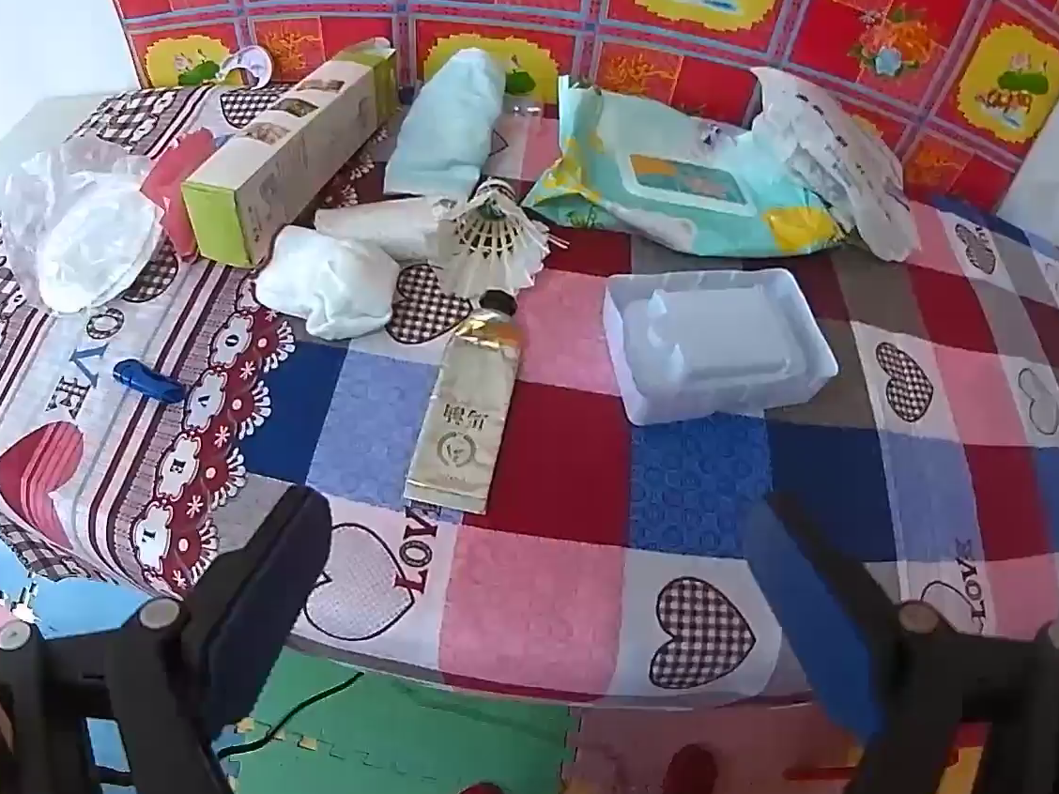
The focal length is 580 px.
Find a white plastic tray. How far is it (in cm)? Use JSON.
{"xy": [713, 344], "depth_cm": 27.6}
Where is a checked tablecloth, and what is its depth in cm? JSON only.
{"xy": [708, 495], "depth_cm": 25.9}
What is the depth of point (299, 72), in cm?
44.1
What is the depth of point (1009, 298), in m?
0.374
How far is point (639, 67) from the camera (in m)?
0.414
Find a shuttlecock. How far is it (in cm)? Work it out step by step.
Location: (492, 236)
Opposite edges: (443, 291), (526, 213)
Size in pixels = √((526 - 443)² + (291 - 213)²) = 114 px
Actual size ≈ 6.5 cm
Depth = focal length · actual size / size in pixels = 580 · 6.5 / 114 = 33.1 cm
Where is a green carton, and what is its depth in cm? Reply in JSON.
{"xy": [285, 157], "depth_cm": 29.3}
